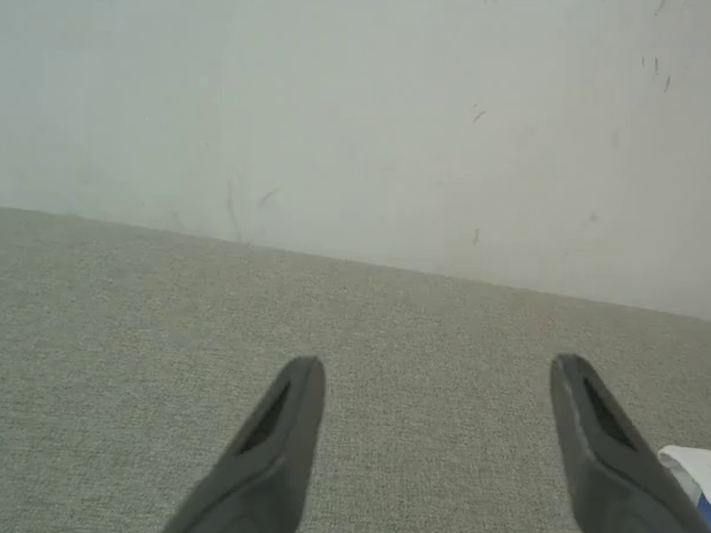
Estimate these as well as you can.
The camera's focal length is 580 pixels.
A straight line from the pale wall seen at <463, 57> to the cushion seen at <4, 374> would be 437 millimeters long.
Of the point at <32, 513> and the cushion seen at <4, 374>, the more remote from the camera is the cushion seen at <4, 374>.
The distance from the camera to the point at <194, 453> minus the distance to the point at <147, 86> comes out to -309 millimeters.
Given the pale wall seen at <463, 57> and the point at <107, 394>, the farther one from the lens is the pale wall seen at <463, 57>.
